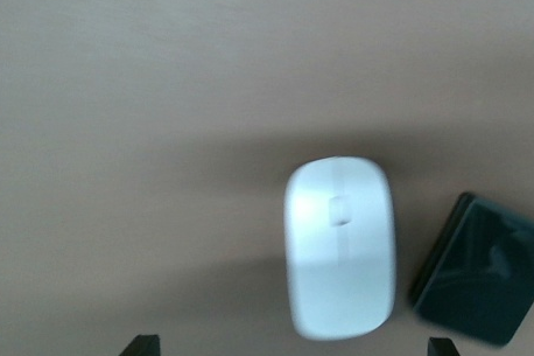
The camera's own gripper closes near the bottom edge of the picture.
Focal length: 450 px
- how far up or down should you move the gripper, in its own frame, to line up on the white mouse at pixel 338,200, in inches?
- up by 1.6 in
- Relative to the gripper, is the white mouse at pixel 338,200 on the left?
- no
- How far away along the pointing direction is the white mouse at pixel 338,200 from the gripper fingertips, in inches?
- about 3.8 in
